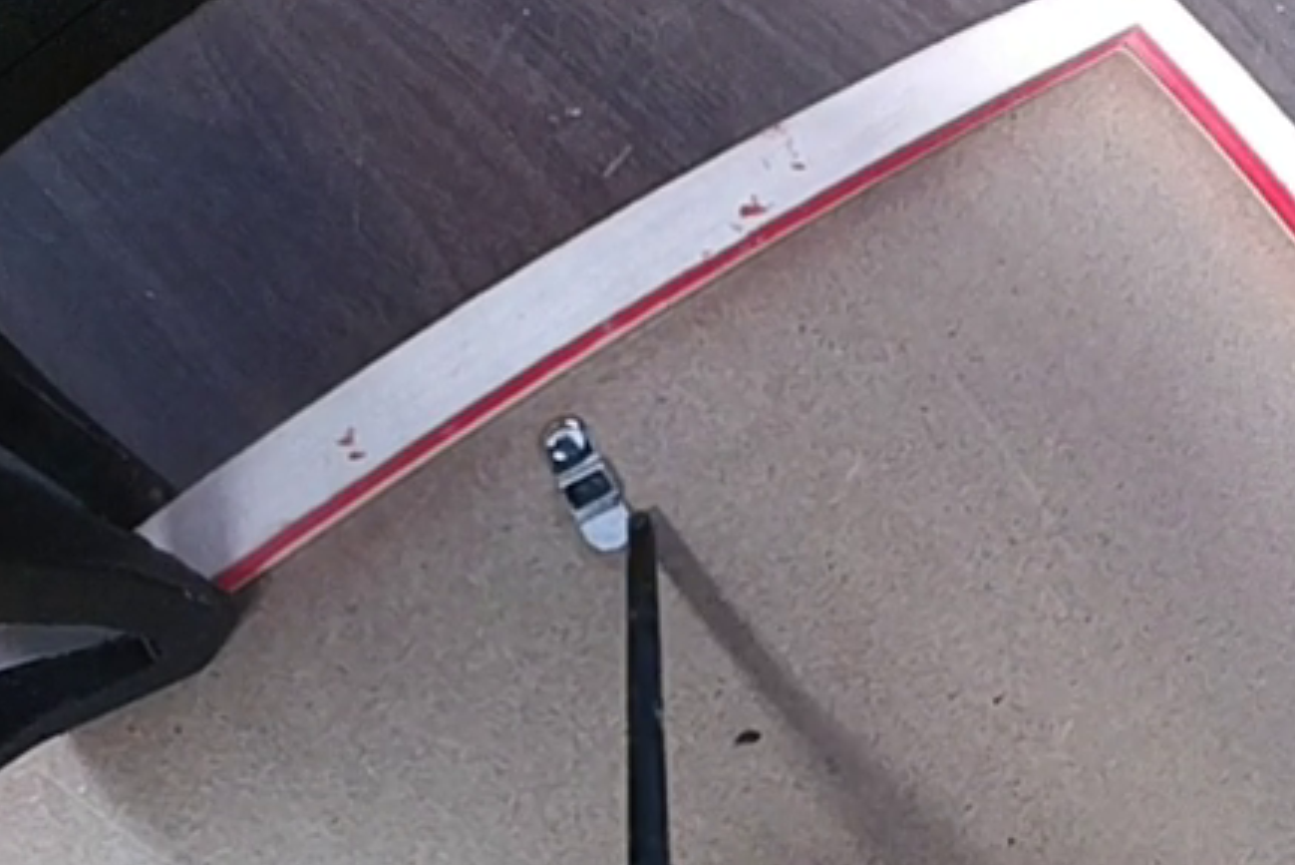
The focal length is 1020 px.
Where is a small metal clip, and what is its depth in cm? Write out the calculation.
Pixel: (590, 486)
Edges: (557, 420), (621, 549)
Size in pixels = √((621 - 557)² + (549 - 420)²) = 144 px
Physical size ≈ 2.3 cm
Depth = focal length × physical size / size in pixels = 1020 × 2.3 / 144 = 16.3 cm
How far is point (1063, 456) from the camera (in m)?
0.159
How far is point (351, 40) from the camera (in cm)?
19.2
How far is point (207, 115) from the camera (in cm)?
18.9
